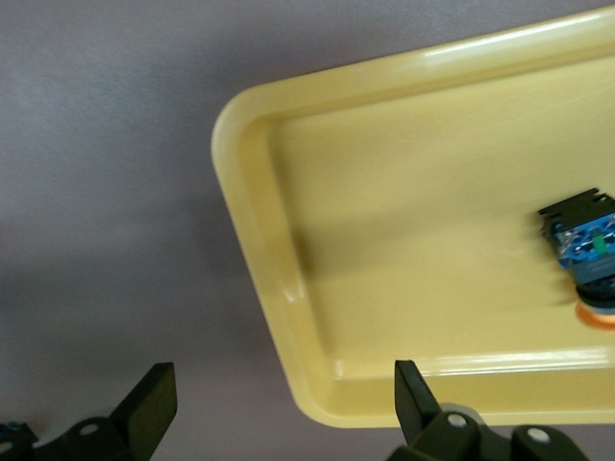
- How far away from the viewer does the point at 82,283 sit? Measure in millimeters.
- About 301 millimeters from the camera.
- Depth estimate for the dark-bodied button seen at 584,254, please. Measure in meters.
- That's 0.203 meters.
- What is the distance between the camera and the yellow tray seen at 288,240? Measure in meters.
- Estimated at 0.252 meters.
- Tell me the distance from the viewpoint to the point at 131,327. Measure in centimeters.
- Around 31.8 centimeters.
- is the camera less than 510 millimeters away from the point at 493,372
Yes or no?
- Yes.
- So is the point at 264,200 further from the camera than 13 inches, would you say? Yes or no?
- No.
